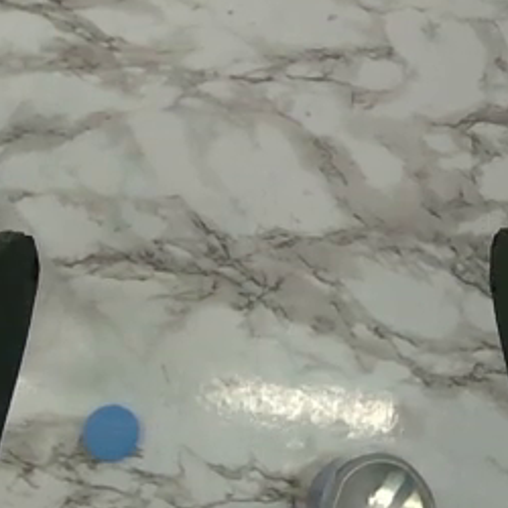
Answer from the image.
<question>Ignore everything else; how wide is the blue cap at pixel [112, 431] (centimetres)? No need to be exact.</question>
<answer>3cm.</answer>
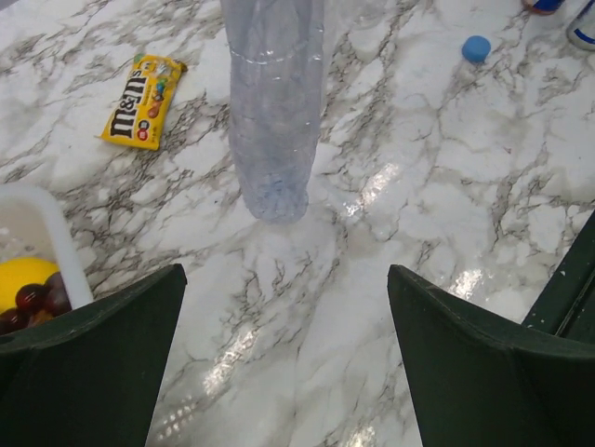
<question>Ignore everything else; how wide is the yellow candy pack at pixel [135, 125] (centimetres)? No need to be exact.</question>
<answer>5cm.</answer>
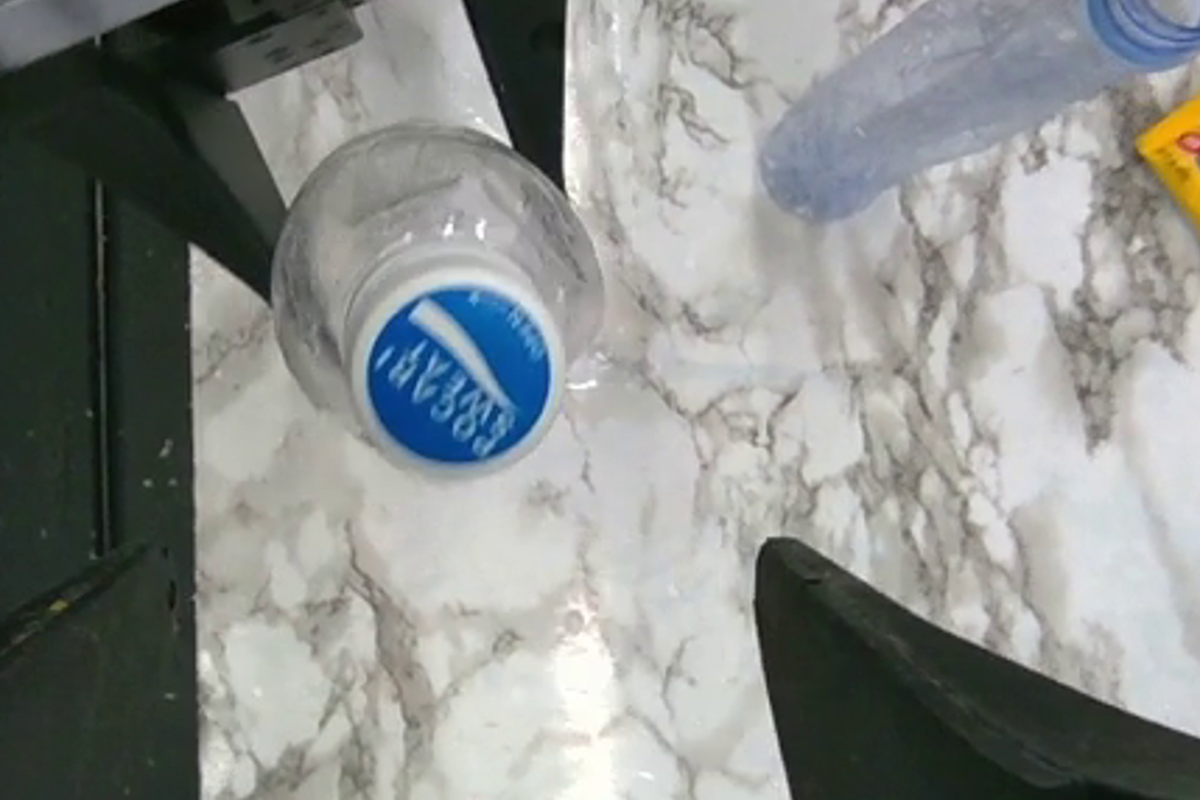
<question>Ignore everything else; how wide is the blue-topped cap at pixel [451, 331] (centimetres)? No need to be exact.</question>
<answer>3cm.</answer>
